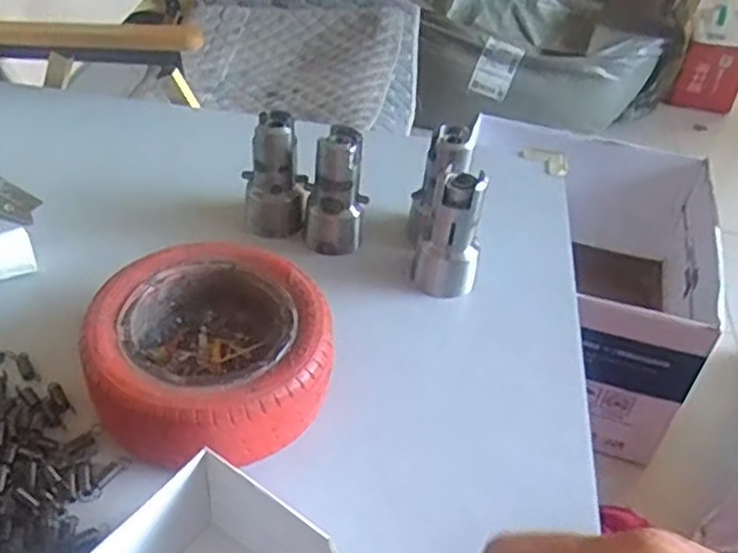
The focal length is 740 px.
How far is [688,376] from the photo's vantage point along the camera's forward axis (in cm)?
86.9

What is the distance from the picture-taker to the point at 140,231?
0.58 meters

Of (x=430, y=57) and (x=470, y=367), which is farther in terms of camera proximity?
(x=430, y=57)

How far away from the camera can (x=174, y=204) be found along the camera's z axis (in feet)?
2.01

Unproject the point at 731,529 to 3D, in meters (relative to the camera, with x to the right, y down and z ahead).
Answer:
(0.399, 0.279, 0.840)

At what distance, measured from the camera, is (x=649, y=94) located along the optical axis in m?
1.54

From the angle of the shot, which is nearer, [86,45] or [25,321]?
[25,321]

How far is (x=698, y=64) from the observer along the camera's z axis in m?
1.51

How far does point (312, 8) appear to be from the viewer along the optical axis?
1.07m

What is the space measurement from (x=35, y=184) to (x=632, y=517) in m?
0.75

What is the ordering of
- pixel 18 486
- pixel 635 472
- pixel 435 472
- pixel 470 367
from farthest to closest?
pixel 635 472, pixel 470 367, pixel 435 472, pixel 18 486

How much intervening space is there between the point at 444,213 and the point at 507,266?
0.10 meters

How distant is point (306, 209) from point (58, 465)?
265 mm

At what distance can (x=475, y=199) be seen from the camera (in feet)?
1.67

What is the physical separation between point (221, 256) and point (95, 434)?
137 millimetres

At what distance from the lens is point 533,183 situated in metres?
0.68

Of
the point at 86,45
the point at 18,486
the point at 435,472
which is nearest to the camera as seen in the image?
the point at 18,486

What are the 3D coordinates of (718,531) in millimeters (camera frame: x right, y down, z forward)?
(390, 286, 850)

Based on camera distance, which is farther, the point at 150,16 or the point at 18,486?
the point at 150,16

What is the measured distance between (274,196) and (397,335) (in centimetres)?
14.6

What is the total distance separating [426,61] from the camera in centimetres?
139.8

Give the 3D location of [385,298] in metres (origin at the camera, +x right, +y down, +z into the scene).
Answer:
(0.012, 0.016, 0.554)

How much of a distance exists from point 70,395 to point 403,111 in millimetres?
643
